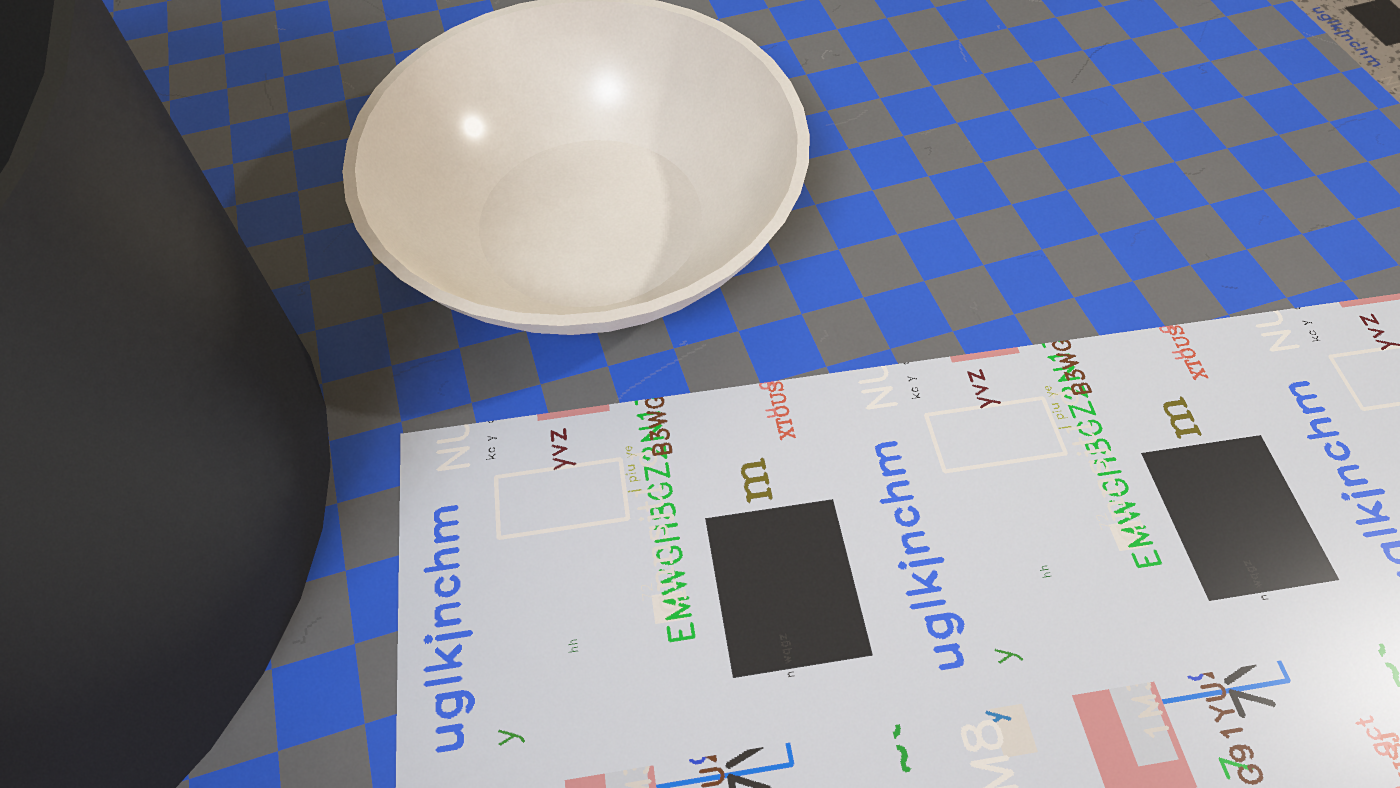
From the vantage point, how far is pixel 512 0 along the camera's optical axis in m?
0.323

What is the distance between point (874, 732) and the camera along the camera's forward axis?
0.635 feet

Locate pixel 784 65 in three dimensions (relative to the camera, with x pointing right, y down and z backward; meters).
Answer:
(0.027, -0.105, -0.303)

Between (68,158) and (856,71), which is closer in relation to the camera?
(68,158)

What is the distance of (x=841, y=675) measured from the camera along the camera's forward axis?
0.656 feet

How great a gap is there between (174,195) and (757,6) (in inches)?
8.40

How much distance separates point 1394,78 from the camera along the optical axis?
4.651 feet

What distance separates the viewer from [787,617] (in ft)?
0.678

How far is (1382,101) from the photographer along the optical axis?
0.952 ft

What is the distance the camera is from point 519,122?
27.7 cm

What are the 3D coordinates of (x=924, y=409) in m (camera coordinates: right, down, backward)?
(0.055, 0.004, -0.234)

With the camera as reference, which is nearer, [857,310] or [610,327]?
[610,327]

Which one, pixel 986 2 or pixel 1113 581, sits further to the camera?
pixel 986 2

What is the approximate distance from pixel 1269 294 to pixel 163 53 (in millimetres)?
342

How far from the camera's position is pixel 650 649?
0.203 m

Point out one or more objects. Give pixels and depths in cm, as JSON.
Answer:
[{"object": "bowl", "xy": [576, 163], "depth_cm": 27.6}]

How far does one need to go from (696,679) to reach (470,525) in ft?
0.207

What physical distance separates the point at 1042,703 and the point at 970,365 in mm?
84
